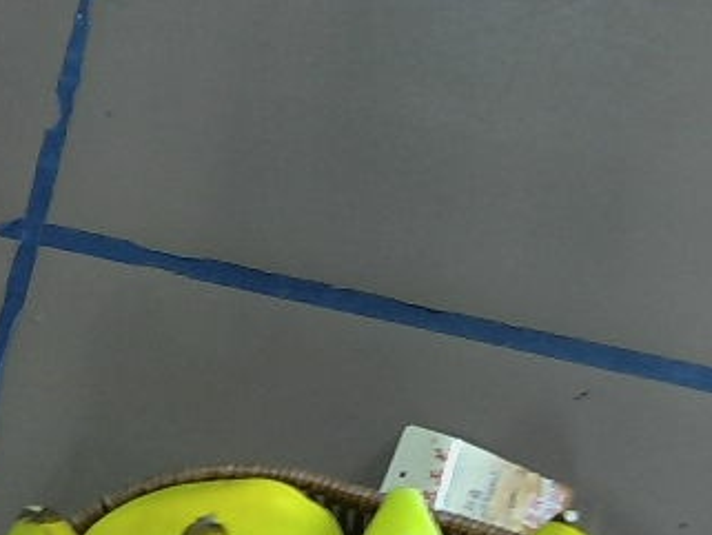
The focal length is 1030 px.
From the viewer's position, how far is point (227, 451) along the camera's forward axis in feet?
1.369

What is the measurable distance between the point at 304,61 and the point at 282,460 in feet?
0.555

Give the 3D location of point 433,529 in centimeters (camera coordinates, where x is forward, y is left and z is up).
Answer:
(34.0, -2.6, -8.8)

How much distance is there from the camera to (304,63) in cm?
44.5

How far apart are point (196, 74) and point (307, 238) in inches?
3.40

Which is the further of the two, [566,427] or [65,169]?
[65,169]

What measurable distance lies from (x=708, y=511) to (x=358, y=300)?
0.164 meters

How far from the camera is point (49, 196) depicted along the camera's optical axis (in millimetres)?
440

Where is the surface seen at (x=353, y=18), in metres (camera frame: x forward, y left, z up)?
(0.447, 0.001, 0.105)

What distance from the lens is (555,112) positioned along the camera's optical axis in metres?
0.436

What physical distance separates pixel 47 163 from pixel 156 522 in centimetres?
17.4

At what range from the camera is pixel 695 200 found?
0.427 meters

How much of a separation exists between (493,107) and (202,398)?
0.562 ft

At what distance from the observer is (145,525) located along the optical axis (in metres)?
0.350

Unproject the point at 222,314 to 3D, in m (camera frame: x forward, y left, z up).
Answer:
(0.427, 0.056, -0.020)

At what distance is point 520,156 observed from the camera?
433 mm

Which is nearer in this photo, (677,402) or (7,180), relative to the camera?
(677,402)

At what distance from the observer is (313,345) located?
423 millimetres

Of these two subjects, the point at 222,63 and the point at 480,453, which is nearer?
the point at 480,453

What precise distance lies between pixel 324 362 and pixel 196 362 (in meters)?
0.054

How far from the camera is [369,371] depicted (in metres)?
0.420
